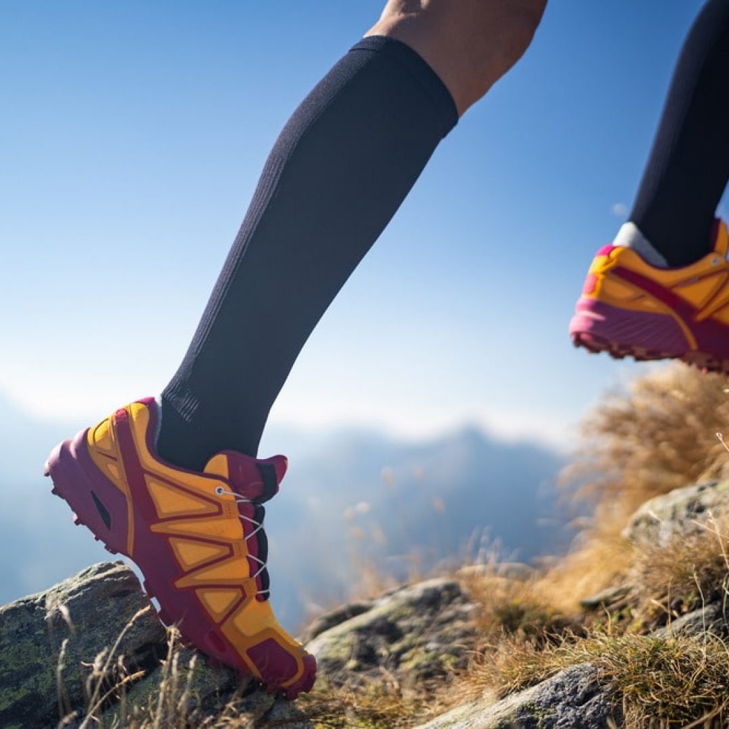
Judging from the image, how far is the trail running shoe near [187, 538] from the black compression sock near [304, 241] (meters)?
Approx. 0.246 meters.
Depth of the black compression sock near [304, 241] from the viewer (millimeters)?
Approx. 502 millimeters.
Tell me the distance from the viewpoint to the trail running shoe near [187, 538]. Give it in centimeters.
Approx. 54.5 centimeters.
